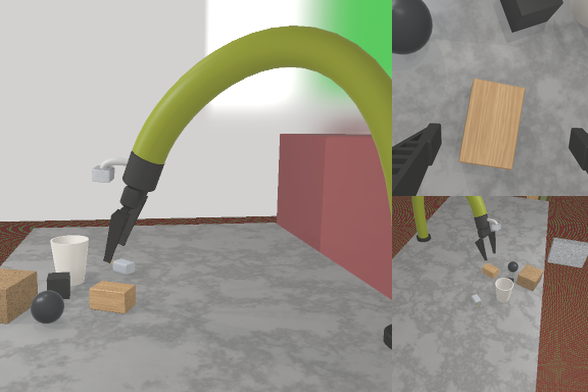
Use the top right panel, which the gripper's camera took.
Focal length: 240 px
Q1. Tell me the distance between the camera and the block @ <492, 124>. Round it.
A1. 8 inches.

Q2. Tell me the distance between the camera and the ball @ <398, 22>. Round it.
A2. 8 inches.

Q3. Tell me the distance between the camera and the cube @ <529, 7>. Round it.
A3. 9 inches.

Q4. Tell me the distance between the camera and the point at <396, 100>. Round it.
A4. 10 inches.

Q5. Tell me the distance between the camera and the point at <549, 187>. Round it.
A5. 10 inches.

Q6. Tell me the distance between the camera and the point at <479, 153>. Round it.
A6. 8 inches.

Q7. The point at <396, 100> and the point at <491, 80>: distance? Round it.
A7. Around 4 inches, point to point.

